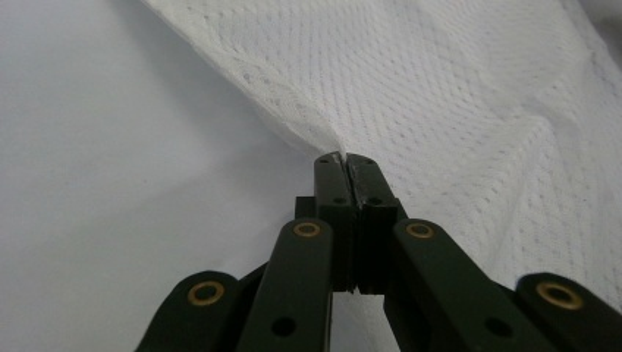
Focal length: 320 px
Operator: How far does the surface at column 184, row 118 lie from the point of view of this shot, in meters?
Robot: 0.129 meters.
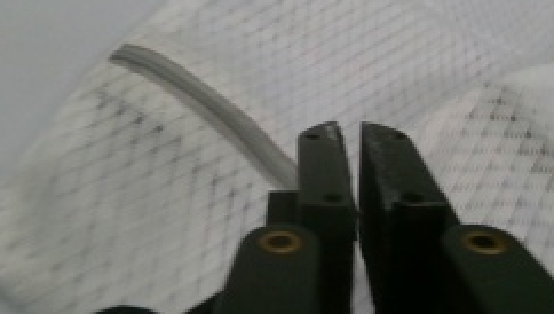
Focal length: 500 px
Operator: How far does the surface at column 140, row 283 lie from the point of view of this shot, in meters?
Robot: 0.151 meters.
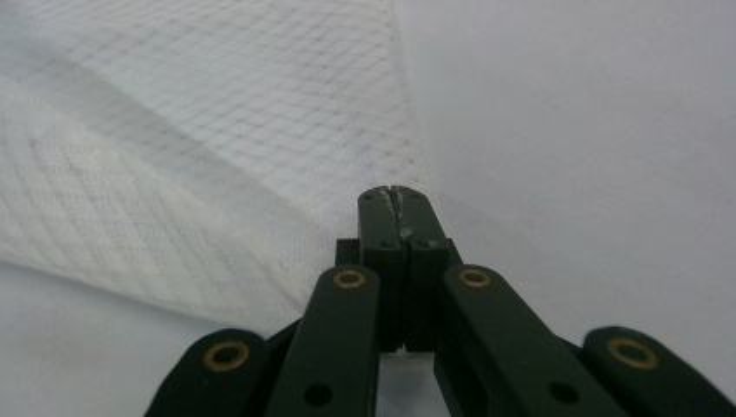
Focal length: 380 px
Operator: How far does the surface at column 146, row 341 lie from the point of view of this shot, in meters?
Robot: 0.108 meters.
